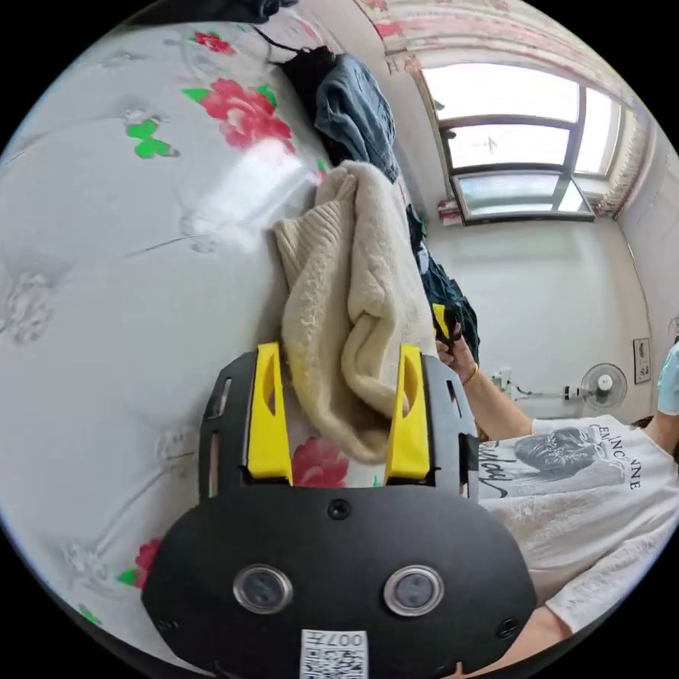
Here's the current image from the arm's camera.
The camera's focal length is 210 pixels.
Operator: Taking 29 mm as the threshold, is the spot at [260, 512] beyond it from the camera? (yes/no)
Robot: Yes
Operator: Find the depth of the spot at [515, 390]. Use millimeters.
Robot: 1491 mm
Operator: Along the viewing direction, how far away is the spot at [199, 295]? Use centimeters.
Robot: 12.8 cm
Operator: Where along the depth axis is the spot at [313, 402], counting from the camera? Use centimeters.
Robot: 15.1 cm
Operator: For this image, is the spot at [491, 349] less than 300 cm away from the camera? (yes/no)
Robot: Yes
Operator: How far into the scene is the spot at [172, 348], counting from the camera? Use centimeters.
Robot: 10.9 cm
